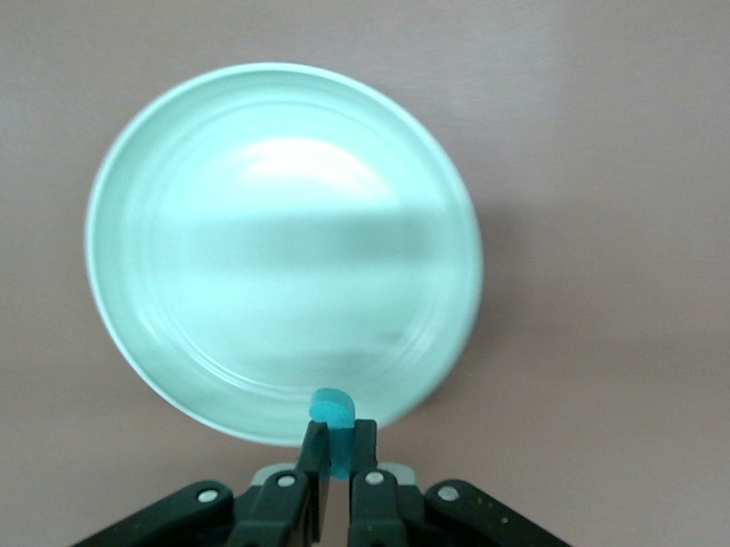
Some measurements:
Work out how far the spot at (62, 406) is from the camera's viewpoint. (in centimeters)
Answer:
Approximately 27.9 cm.
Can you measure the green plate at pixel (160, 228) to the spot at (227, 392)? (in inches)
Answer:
4.0 in
